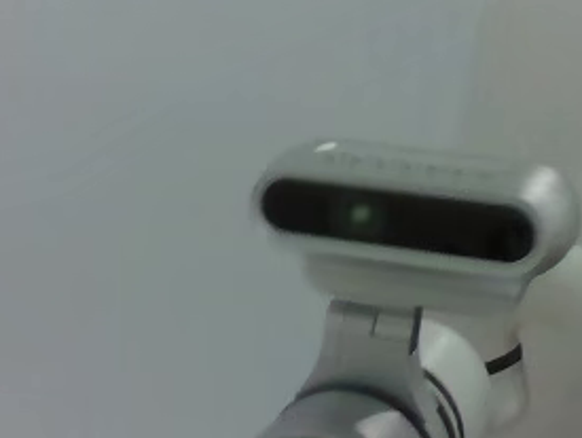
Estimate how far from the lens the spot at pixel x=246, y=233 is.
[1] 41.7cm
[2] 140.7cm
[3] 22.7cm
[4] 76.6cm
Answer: 4
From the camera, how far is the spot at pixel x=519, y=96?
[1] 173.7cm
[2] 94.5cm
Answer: 1
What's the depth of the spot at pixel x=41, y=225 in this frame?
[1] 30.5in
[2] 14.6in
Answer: 1
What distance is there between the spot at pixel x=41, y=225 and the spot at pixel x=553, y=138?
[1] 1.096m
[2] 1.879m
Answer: 1
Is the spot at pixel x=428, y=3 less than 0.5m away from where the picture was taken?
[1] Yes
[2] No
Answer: 2
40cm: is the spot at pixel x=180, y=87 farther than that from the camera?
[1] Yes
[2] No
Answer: 1
